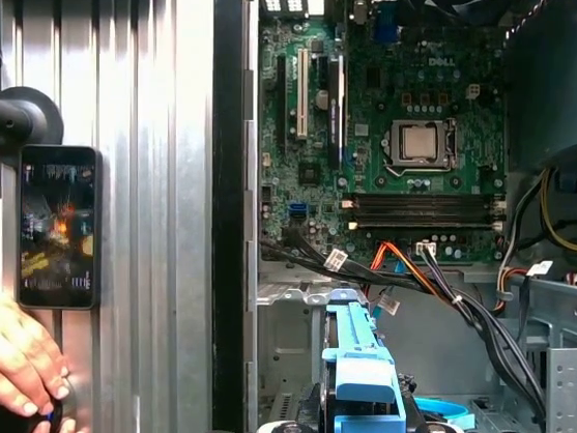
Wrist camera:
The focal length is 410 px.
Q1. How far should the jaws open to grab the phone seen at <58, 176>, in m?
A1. I'd estimate 0.081m.

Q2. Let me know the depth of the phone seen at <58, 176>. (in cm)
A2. It's roughly 40.8cm from the lens.

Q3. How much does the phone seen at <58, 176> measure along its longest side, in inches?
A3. It's 6.4in long.

